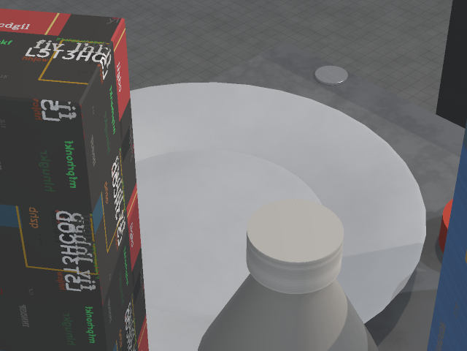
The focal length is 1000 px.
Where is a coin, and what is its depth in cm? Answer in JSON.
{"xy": [331, 75], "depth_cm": 74.2}
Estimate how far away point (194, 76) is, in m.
2.31
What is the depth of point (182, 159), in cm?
65.6
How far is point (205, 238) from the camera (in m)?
0.59
